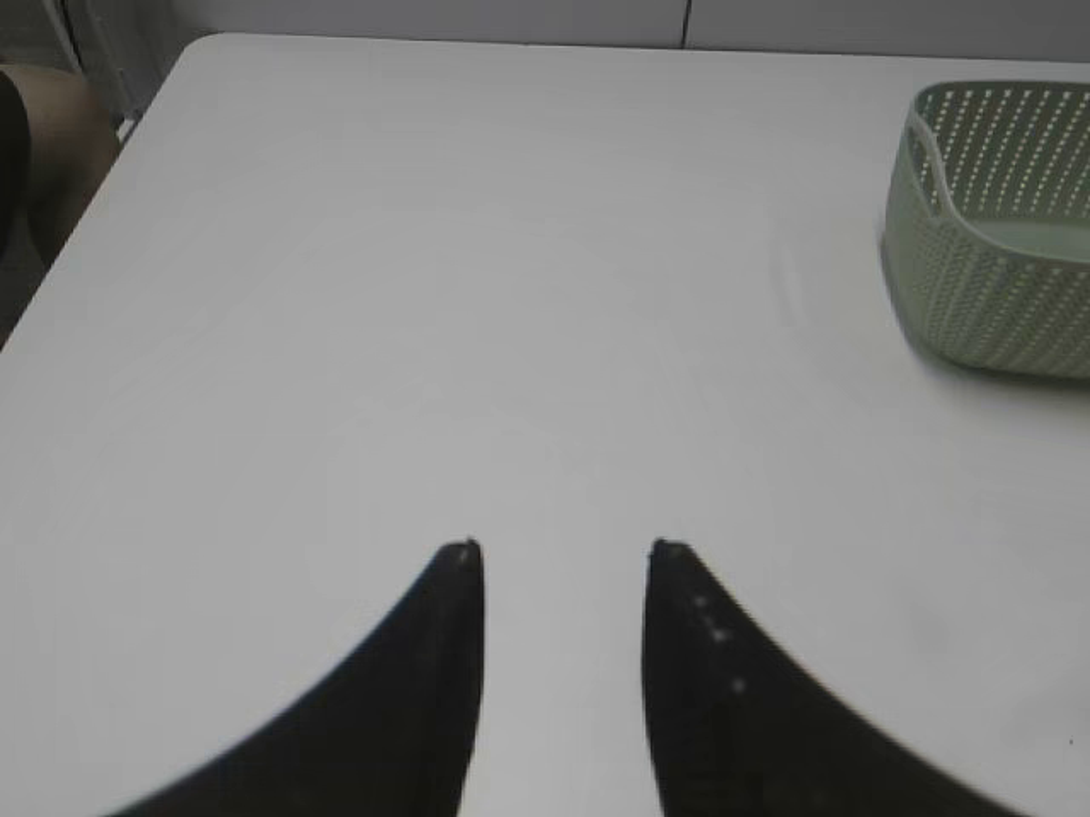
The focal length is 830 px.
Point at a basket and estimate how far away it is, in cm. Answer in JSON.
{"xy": [998, 254], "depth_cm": 39.5}
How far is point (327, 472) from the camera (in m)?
0.404
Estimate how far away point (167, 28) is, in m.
0.680
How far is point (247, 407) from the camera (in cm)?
42.8
